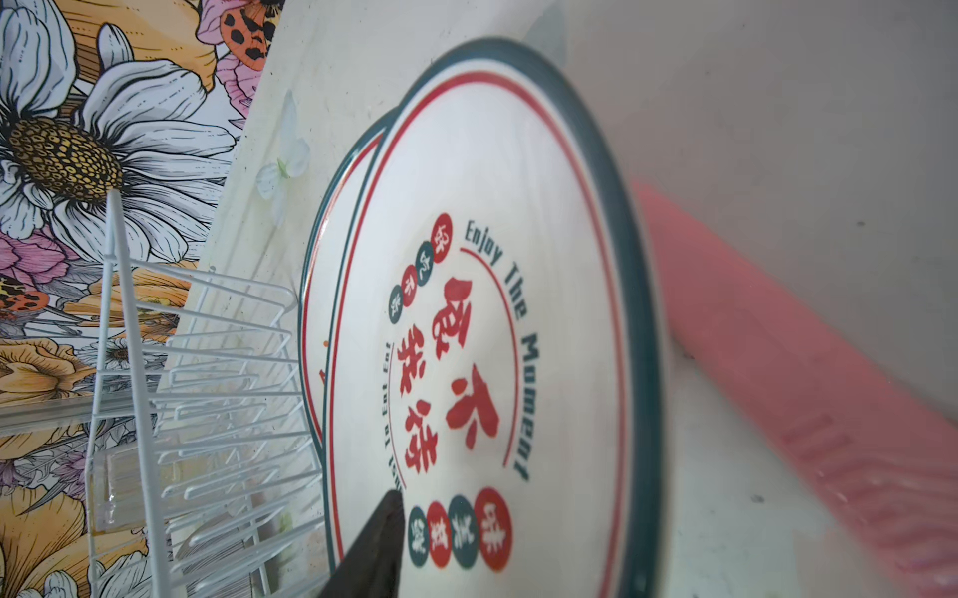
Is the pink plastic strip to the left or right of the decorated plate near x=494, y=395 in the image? Right
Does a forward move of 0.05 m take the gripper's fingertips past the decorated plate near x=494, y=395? Yes
